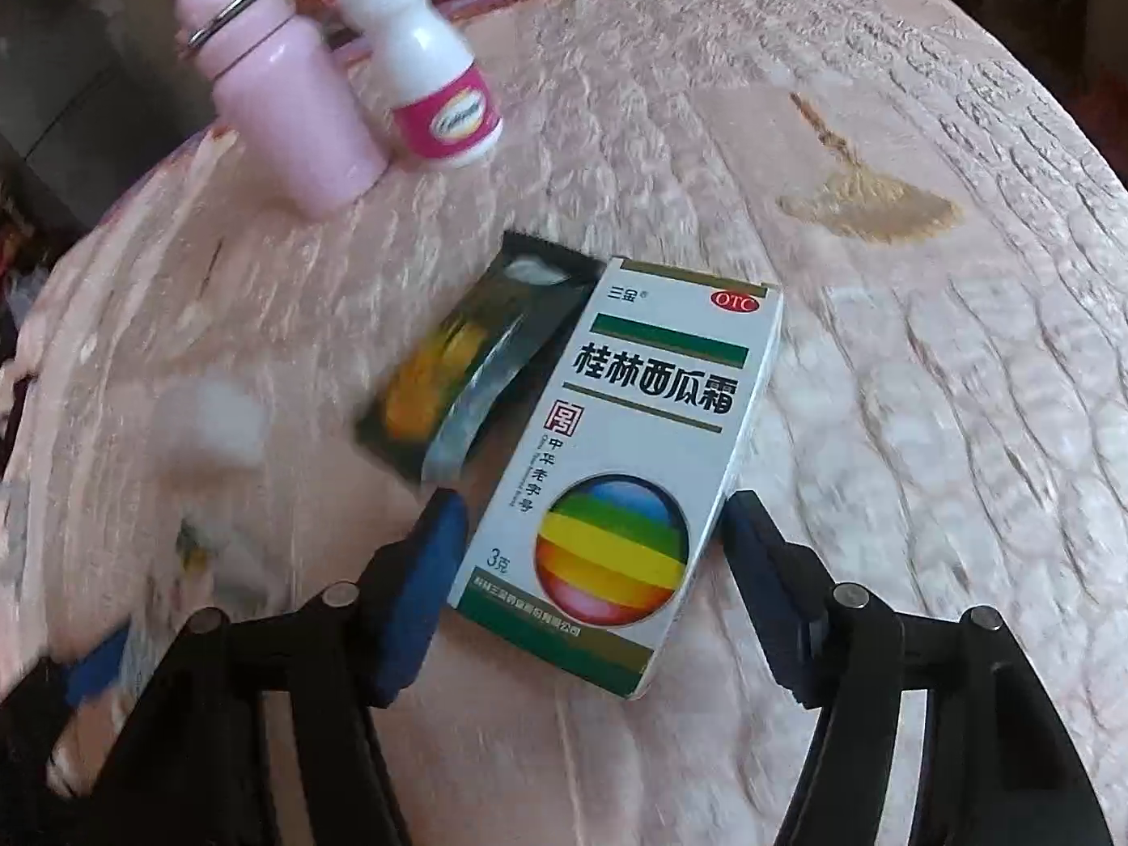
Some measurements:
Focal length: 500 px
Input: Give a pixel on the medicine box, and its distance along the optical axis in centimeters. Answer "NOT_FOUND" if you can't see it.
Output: column 630, row 467, 10.9 cm
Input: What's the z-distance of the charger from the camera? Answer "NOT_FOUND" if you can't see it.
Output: NOT_FOUND
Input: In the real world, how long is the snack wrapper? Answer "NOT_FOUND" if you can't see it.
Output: 8.6 cm
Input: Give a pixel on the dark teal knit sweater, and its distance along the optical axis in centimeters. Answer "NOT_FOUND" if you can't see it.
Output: NOT_FOUND
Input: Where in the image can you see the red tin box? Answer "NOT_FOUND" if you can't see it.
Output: NOT_FOUND
